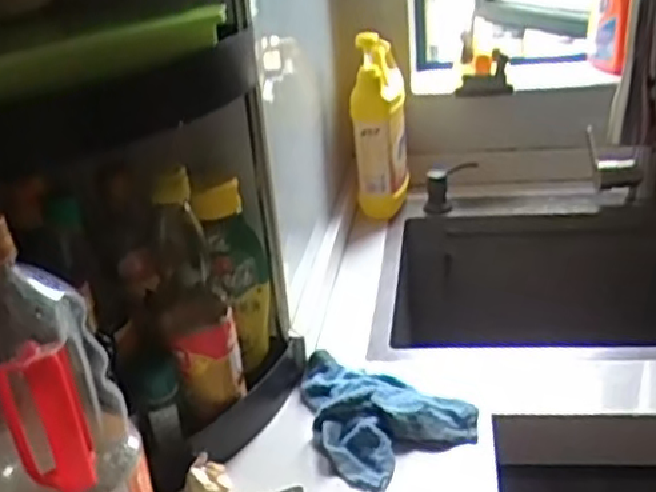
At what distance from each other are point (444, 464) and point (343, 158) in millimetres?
530

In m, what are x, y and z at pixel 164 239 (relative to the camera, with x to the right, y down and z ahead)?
(-0.132, -0.005, 0.686)

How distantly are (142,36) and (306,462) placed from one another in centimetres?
37.0

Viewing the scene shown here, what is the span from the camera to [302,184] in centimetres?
116.7

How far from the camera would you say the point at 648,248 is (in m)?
1.169

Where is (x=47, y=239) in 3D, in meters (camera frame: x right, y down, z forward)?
(-0.222, -0.005, 0.673)

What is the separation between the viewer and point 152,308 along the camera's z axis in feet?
2.476

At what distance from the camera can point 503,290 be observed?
123.2cm

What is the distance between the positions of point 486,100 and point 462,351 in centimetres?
53.8

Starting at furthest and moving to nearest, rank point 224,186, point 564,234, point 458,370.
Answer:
point 564,234
point 458,370
point 224,186

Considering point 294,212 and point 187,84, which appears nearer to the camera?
point 187,84

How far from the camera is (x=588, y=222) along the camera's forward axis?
116.7 centimetres

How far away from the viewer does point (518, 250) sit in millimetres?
1191

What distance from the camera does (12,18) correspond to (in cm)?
67.0

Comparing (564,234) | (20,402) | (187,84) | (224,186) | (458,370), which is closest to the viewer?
(20,402)

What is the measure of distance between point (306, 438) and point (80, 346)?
10.87 inches

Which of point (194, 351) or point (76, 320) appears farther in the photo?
point (194, 351)

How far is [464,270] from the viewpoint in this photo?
1216 millimetres

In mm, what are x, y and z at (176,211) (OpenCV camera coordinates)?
(-121, -27, 680)

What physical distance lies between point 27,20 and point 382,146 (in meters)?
0.553

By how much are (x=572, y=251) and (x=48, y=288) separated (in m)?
0.847

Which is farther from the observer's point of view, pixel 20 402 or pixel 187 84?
pixel 187 84

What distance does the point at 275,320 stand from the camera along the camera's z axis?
2.642 feet
